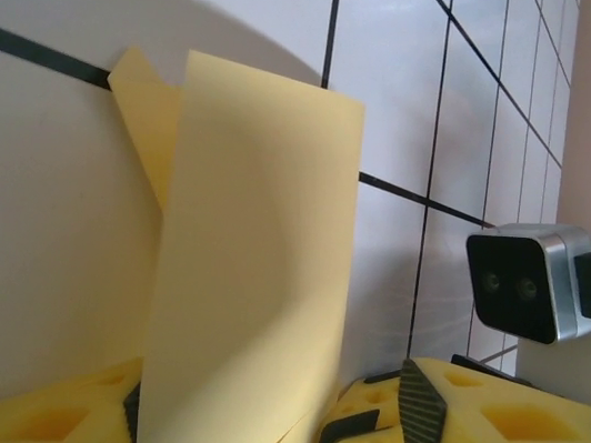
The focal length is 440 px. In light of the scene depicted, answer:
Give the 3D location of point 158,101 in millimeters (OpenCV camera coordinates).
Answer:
(-31, -27, 98)

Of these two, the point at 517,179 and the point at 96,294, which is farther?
the point at 517,179

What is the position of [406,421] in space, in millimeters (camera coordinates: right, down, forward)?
(23, 41, 91)

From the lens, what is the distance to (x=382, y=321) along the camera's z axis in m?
0.199

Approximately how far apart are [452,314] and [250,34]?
21.5 centimetres

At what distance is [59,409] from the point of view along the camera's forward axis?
70mm

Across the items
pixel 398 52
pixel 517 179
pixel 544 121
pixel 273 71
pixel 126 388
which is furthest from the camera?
pixel 544 121

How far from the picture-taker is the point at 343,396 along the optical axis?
0.174m

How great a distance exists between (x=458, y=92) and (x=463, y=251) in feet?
0.320

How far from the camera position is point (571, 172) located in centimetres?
58.0

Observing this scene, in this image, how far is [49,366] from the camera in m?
0.087

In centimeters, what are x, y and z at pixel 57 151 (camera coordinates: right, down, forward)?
(-4.7, -1.4, 8.4)

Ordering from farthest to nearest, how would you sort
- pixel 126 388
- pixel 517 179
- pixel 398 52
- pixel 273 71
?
pixel 517 179 → pixel 398 52 → pixel 273 71 → pixel 126 388

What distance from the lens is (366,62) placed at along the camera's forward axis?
17.0 cm

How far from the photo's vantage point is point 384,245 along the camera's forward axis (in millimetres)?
195

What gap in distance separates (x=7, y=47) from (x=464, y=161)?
24.5 centimetres

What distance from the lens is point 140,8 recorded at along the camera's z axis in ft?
0.313

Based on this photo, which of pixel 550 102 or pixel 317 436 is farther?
pixel 550 102

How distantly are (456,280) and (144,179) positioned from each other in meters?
0.221

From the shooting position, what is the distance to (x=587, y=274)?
15.6 cm

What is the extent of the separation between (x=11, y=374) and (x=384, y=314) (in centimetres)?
15.3

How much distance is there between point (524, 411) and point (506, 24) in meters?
0.314

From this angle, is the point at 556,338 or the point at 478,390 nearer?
the point at 478,390
